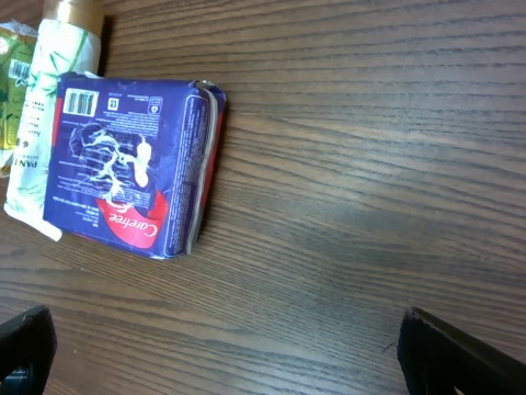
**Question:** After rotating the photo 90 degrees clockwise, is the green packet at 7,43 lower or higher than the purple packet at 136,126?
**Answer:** Higher

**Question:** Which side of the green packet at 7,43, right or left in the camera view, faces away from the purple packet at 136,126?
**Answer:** Left

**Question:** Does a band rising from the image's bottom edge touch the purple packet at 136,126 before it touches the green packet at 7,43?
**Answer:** Yes

